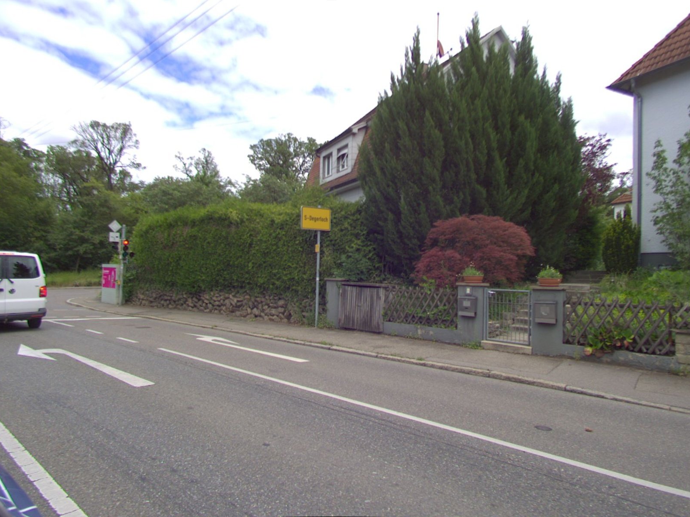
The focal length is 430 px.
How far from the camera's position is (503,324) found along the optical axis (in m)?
9.88

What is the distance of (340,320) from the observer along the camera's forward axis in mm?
11393

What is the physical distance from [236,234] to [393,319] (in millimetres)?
6367

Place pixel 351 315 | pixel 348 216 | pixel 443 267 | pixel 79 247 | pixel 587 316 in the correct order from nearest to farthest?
pixel 587 316
pixel 443 267
pixel 351 315
pixel 348 216
pixel 79 247

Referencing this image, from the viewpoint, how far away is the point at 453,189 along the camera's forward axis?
37.4 ft

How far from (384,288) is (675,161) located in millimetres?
9858

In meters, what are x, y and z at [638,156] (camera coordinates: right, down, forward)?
(9.39, -3.17, 14.00)

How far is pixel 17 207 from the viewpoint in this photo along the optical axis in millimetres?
41040

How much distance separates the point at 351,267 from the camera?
1173cm

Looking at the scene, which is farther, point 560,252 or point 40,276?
point 560,252

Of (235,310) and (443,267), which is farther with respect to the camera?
(235,310)

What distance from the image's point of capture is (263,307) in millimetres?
13838

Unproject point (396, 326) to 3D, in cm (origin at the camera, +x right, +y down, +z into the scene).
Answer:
(123, 159, 1032)

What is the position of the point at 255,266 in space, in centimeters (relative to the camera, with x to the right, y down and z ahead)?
(-287, 23, 1371)

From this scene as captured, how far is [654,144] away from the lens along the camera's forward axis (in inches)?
535

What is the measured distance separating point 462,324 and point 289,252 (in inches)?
217

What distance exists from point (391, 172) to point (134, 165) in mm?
66116

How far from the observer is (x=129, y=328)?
38.9 ft

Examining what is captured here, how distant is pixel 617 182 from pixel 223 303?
14110 millimetres

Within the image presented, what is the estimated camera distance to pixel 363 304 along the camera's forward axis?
10998 millimetres

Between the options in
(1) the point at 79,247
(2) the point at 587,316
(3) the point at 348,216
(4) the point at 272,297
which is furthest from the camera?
(1) the point at 79,247

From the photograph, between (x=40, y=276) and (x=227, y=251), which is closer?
(x=40, y=276)

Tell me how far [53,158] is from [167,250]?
207ft
